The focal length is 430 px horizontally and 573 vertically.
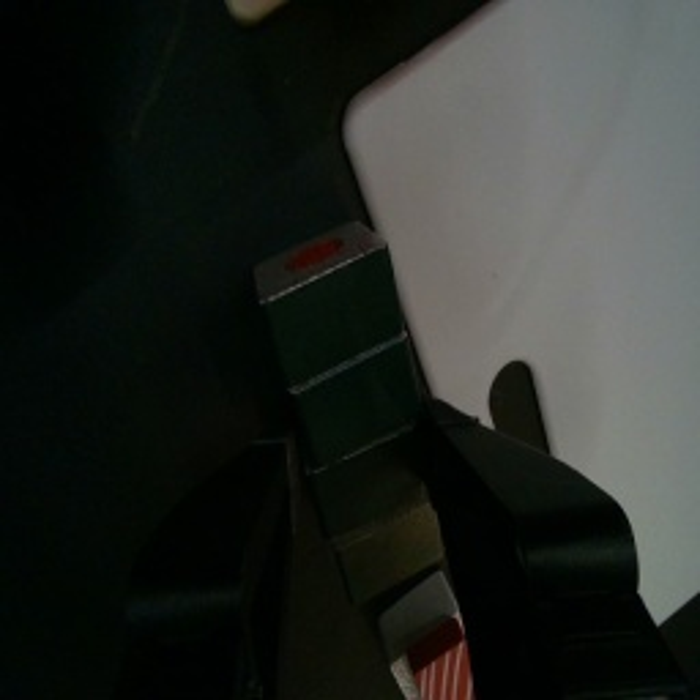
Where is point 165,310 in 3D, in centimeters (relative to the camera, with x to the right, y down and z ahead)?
(-5.7, -1.0, 13.0)

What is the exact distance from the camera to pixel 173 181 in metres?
0.121

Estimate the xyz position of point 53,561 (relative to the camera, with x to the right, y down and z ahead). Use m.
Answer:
(-0.103, 0.054, 0.147)

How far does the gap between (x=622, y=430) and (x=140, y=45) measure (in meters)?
0.210

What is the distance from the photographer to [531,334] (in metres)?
0.163

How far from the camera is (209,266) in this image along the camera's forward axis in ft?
0.424

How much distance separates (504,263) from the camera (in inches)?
6.03

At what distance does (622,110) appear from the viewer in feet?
0.484

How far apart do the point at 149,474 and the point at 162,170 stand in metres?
0.075

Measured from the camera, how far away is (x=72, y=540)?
0.478 feet

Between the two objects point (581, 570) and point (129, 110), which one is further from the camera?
point (129, 110)

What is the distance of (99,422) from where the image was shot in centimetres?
13.6

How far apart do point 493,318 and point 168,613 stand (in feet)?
0.418

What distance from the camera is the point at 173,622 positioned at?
0.069 m

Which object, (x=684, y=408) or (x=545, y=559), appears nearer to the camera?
(x=545, y=559)

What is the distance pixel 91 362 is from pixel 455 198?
0.401 ft
